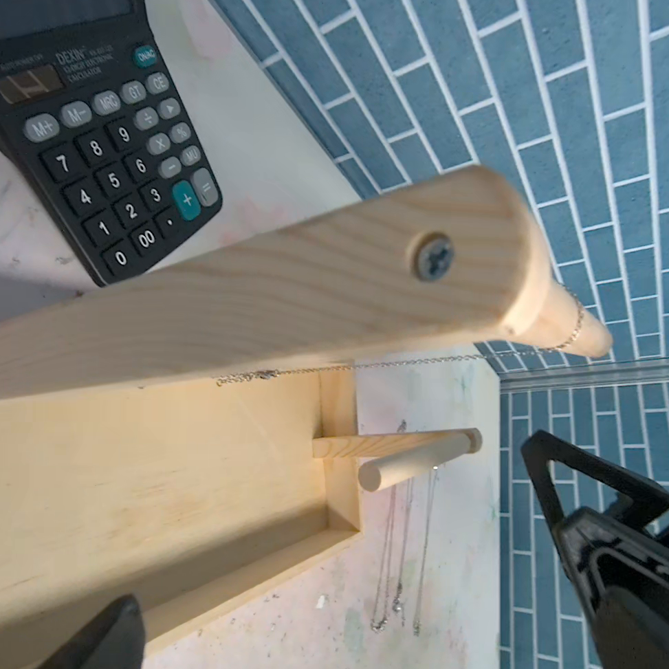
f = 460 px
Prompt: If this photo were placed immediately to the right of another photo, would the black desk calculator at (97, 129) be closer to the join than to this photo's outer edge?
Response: yes

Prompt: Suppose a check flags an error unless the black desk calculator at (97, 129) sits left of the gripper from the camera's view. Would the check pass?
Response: yes

